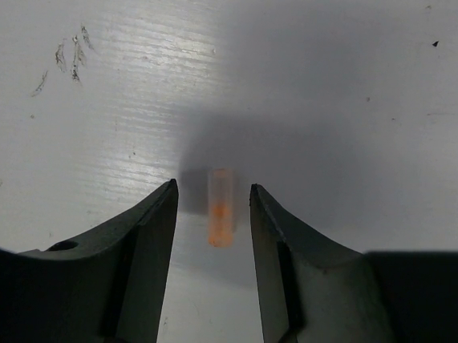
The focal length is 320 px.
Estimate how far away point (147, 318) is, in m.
0.097
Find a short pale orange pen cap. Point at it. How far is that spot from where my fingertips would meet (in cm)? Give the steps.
Where the fingertips would meet: pixel (213, 190), depth ≈ 14.9 cm
Short pale orange pen cap: pixel (220, 207), depth ≈ 16.2 cm
Forward = object depth - fingertip depth = 16.2 - 14.9 = 1.3 cm
Right of the fingertips ≈ 0.3 cm
Down from the fingertips ≈ 1.0 cm
Distance = sqrt(forward^2 + right^2 + down^2) = sqrt(1.3^2 + 0.3^2 + 1.0^2) = 1.7 cm
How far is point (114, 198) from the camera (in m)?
0.163
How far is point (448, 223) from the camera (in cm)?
15.9
